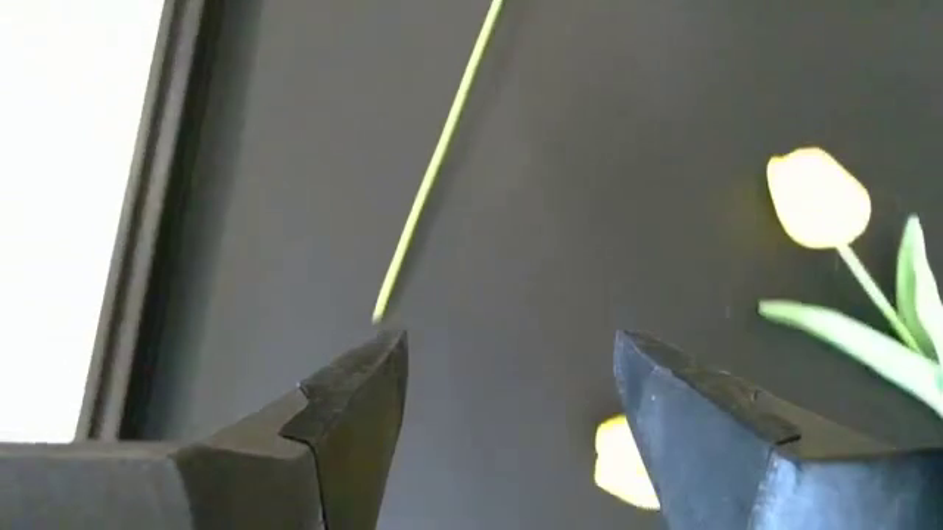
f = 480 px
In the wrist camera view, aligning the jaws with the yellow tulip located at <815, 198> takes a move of 146 mm right and 12 mm up.
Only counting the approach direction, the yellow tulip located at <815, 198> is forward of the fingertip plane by 119 mm.
